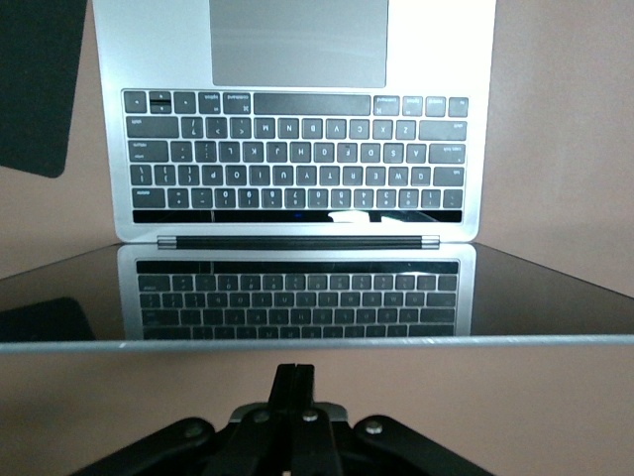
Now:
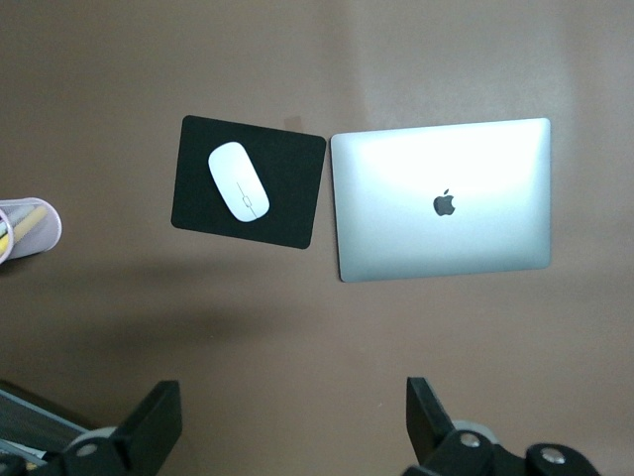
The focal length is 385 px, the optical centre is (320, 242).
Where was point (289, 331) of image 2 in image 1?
hidden
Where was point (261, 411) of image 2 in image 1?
out of view
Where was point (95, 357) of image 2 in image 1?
out of view
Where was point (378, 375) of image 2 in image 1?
[188, 403]
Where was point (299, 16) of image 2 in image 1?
out of view
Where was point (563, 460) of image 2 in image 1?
on the gripper
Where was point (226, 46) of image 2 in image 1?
out of view
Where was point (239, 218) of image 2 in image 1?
out of view
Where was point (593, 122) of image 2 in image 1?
out of view
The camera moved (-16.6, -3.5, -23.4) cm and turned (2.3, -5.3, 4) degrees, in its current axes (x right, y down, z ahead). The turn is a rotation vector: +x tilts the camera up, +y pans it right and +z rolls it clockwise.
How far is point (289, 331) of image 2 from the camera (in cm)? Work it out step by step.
Match in image 1: hidden, so can't triangulate
Estimated depth ~ 57.6 cm
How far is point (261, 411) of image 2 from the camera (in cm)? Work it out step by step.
Match in image 1: out of view, so can't triangulate
Estimated depth ~ 59.5 cm
